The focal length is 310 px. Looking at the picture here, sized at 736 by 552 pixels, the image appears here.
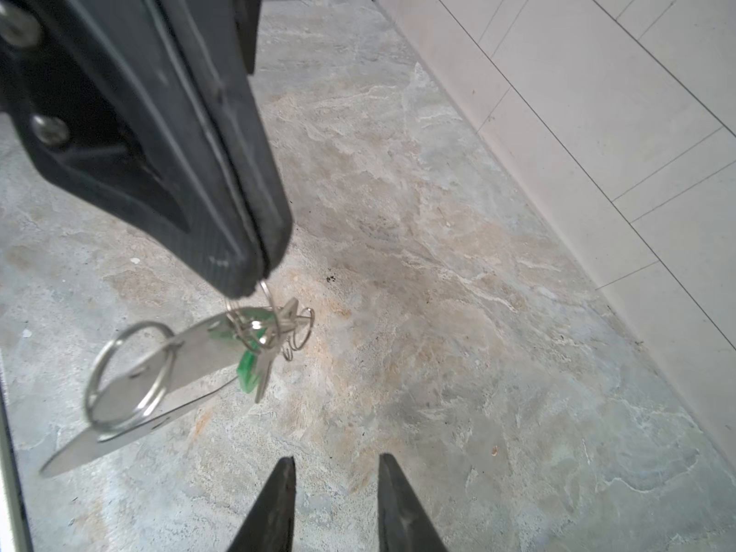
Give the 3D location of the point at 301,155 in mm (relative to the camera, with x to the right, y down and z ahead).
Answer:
(-100, -161, 451)

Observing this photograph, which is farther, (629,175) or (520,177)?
(520,177)

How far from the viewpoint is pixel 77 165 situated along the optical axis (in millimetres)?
72

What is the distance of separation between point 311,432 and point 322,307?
12.7 centimetres

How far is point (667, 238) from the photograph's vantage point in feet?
1.558

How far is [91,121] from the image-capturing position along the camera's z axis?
2.86 inches

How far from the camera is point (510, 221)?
1.757 ft

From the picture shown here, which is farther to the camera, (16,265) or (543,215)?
(543,215)

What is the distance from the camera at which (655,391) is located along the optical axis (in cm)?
48.0

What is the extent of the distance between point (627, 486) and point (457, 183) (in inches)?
16.99

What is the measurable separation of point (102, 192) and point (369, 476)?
317 mm

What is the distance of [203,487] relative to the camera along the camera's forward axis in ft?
0.818

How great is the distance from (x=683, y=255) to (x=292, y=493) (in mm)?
584

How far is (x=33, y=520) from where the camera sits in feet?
0.657

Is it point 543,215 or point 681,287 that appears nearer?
point 681,287

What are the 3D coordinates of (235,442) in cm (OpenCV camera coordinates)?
(-12.7, 14.8, 27.3)

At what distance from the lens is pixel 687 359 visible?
493 mm
